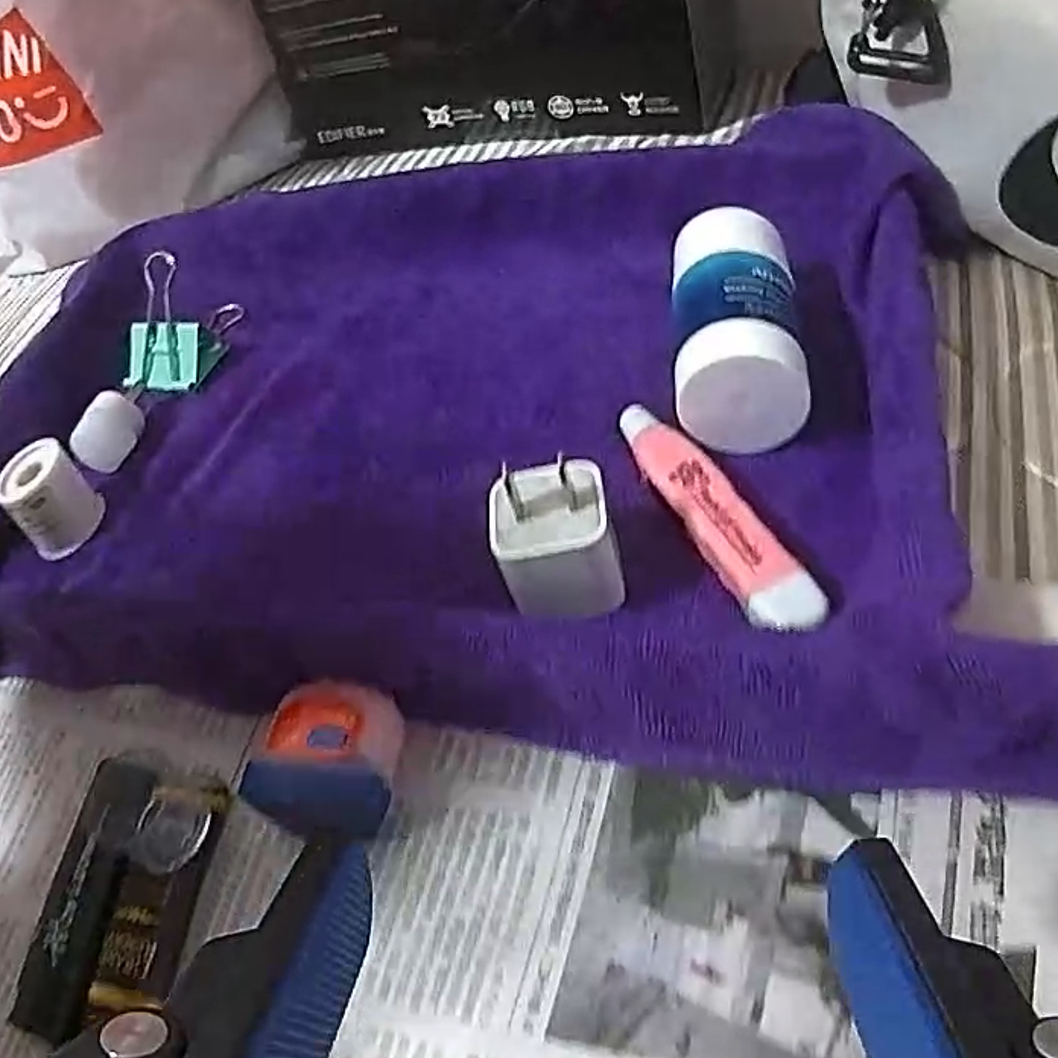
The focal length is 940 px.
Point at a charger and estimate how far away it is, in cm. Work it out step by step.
Pixel: (557, 543)
Endpoints: (491, 557), (615, 530)
Size in the image = √((615 − 491)² + (557 − 530)²) = 127 px
Physical size ≈ 2.9 cm
Depth = focal length × physical size ÷ size in the image = 940 × 2.9 ÷ 127 = 21.5 cm
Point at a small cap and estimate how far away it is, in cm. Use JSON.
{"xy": [108, 429], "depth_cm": 29.8}
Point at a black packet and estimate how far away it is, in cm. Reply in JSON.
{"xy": [120, 920], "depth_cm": 19.7}
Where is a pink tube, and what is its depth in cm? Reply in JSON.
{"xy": [724, 535], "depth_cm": 22.2}
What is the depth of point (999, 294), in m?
0.284
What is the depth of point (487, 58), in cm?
36.9
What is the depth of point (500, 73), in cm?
37.5
